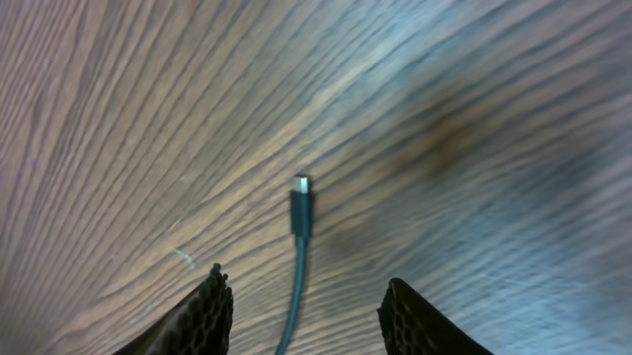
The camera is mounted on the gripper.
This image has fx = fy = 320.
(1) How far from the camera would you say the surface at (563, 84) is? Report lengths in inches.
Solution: Maybe 4.1 inches.
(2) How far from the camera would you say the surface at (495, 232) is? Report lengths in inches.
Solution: Maybe 4.9 inches.
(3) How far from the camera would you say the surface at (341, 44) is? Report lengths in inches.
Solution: Maybe 5.0 inches.
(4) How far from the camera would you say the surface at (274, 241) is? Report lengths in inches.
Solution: Maybe 6.4 inches.
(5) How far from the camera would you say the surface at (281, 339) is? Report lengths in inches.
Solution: Maybe 7.0 inches.
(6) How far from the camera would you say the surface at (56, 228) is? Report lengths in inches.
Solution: Maybe 9.1 inches.
